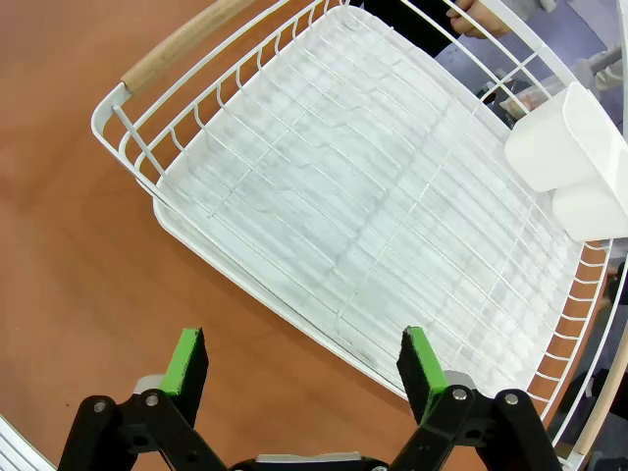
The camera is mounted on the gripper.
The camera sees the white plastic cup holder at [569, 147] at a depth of 271 mm.
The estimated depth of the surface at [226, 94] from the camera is 311 mm.
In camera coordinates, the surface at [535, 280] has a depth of 346 mm.
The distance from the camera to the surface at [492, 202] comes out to 345 mm.
